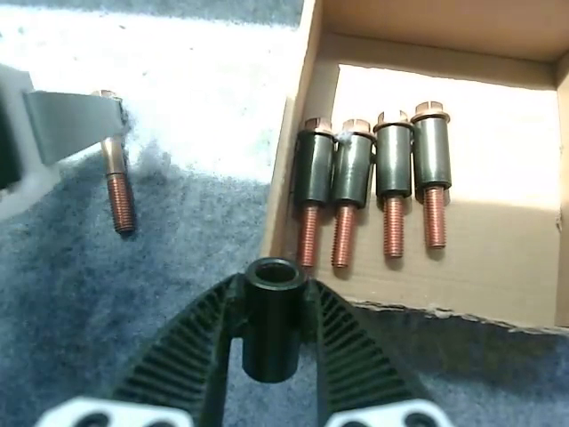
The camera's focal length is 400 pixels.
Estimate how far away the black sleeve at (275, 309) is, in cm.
12.7
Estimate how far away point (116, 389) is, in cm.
7.8
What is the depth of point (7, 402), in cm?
18.3
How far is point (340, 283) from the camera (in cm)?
19.9
